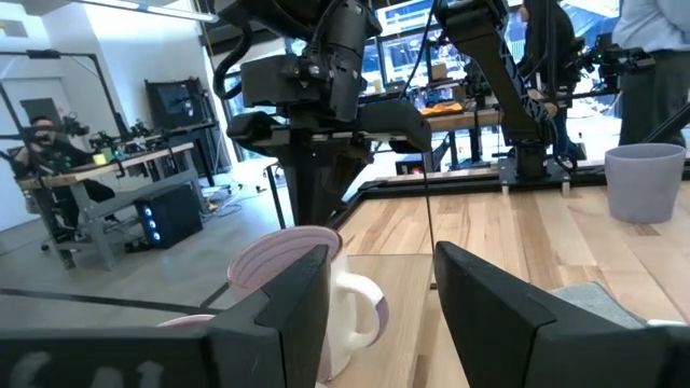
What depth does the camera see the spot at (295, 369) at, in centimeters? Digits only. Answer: 6.6
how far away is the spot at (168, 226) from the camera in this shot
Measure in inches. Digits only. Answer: 106.9
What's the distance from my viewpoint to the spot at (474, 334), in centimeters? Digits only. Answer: 7.9
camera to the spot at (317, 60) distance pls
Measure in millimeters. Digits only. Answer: 253
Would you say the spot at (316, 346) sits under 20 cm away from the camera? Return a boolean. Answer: True
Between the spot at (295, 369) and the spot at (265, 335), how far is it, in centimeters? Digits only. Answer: 1.7
